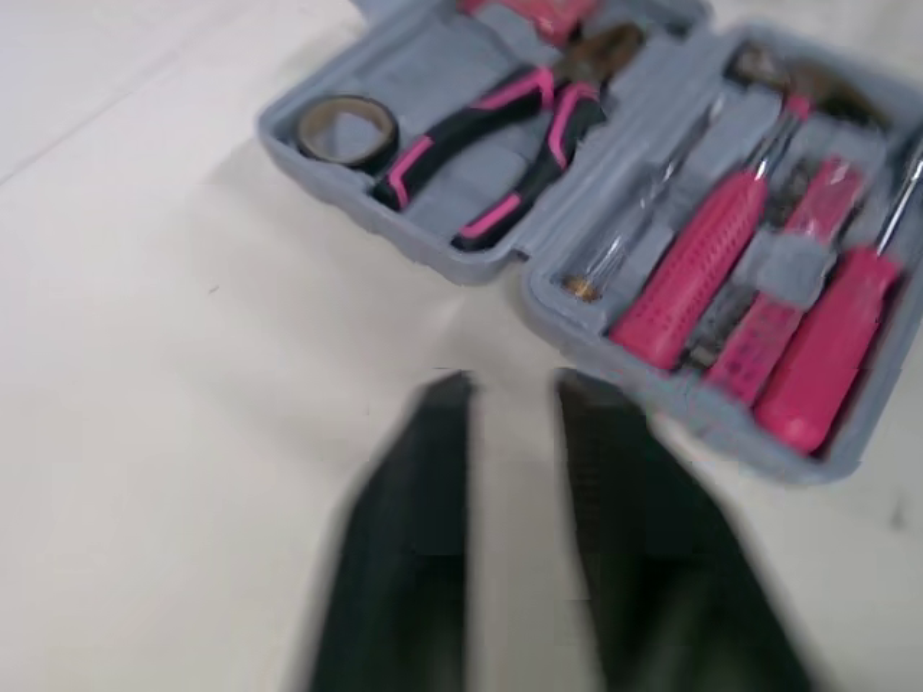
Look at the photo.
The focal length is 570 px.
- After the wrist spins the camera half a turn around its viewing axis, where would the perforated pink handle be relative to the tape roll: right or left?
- left
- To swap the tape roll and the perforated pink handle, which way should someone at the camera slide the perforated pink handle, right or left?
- left
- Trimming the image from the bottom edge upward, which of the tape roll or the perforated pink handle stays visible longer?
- the tape roll
